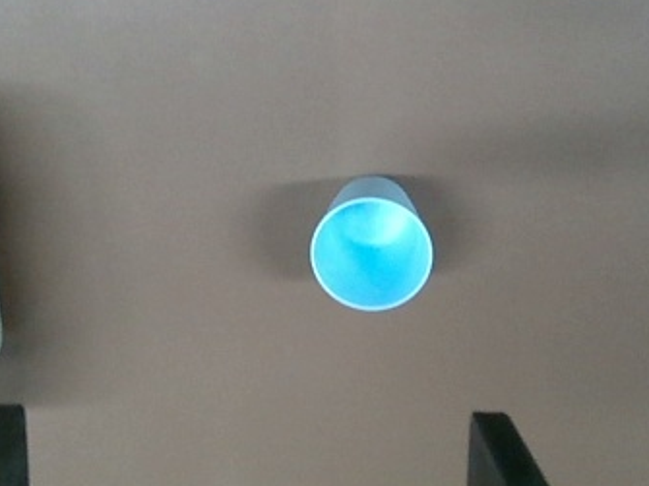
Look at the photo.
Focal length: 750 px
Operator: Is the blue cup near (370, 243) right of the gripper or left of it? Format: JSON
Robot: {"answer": "right"}
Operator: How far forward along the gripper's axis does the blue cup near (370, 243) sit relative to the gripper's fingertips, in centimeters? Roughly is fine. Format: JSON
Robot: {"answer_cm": 40}
